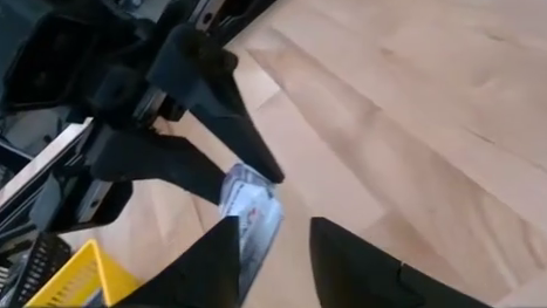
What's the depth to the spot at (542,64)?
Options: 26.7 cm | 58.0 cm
26.7 cm
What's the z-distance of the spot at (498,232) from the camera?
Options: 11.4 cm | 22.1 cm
22.1 cm
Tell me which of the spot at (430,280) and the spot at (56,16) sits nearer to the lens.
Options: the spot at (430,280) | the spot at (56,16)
the spot at (430,280)
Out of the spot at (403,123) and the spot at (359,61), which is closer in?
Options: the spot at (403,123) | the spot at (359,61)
the spot at (403,123)
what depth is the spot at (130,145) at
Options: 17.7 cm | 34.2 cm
17.7 cm
